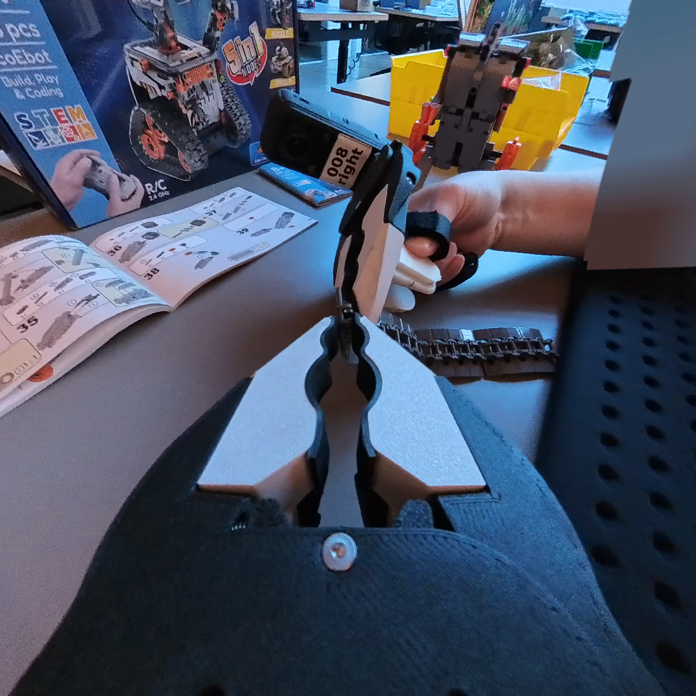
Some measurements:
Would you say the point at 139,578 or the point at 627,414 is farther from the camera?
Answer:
the point at 627,414
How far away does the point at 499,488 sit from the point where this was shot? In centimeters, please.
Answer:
6.4 centimeters
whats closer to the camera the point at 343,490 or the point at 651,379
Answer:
the point at 343,490
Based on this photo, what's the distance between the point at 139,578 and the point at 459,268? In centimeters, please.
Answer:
23.9 centimeters
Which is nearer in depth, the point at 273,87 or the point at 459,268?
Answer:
the point at 459,268
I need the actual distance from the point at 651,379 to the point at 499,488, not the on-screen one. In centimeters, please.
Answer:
21.5 centimeters
